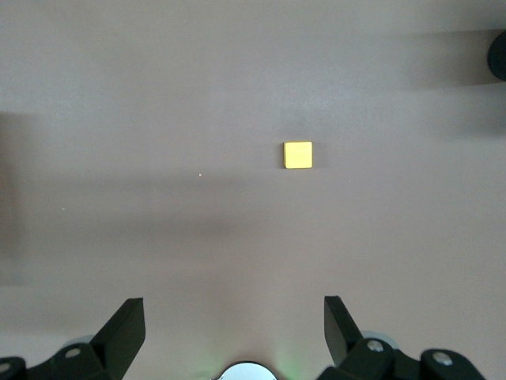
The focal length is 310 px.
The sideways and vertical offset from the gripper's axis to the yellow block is 96 millimeters to the right and 78 millimeters up.
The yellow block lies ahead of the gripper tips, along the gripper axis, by 430 millimeters.
